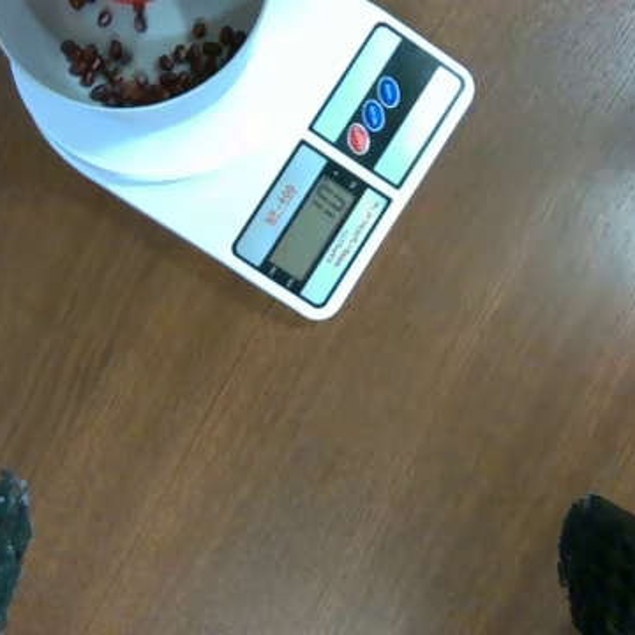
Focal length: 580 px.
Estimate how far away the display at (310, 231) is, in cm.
29.6
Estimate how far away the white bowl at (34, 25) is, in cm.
23.0
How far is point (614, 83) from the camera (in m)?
0.309
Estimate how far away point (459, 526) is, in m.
0.300
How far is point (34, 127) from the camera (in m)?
0.316
